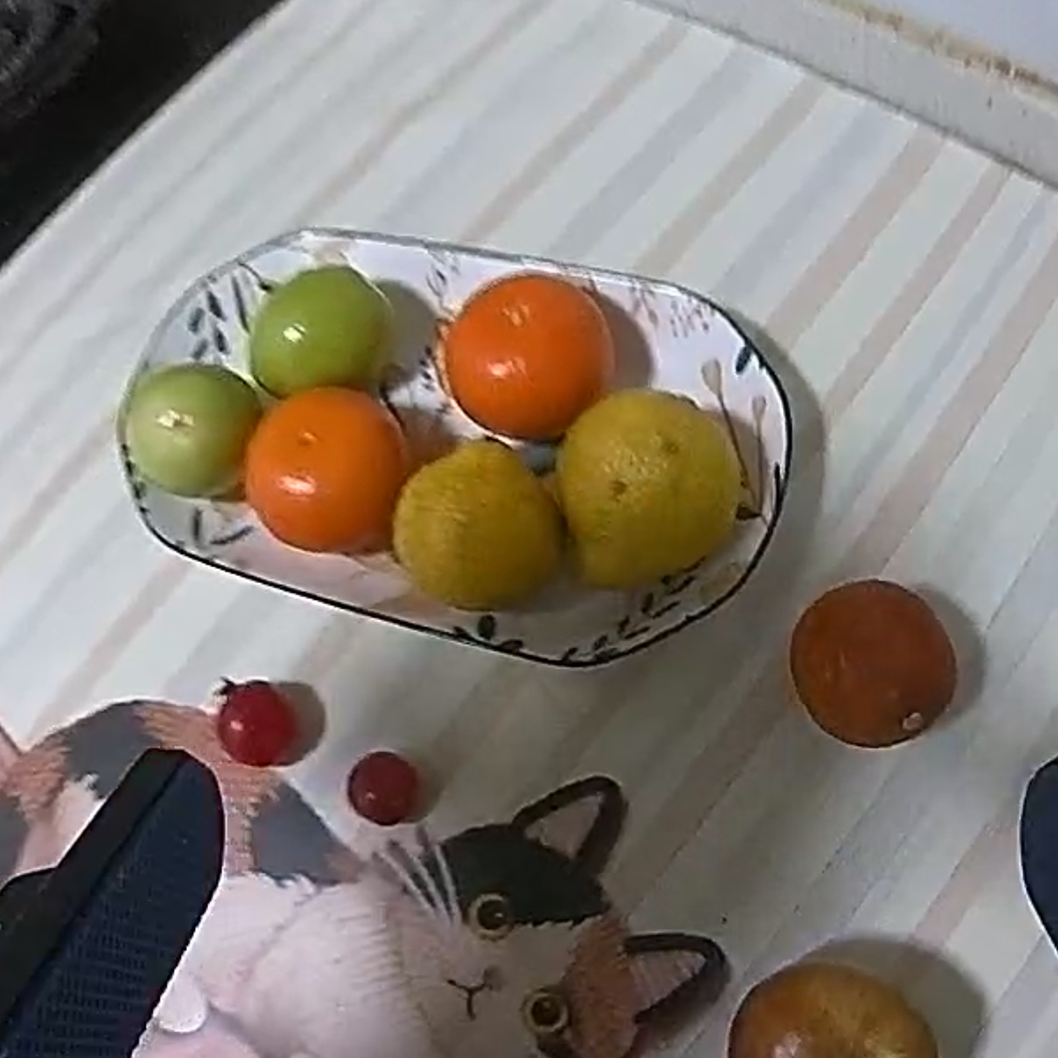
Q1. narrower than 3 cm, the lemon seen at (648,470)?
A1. no

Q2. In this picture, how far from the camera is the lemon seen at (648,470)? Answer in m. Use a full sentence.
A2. Relative to the camera, the lemon seen at (648,470) sits at a depth of 0.352 m.

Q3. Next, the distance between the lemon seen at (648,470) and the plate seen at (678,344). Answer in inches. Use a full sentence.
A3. As the crow flies, the lemon seen at (648,470) to the plate seen at (678,344) is 3.7 in.

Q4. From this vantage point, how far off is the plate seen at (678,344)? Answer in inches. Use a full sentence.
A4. In camera coordinates, the plate seen at (678,344) has a depth of 16.9 in.

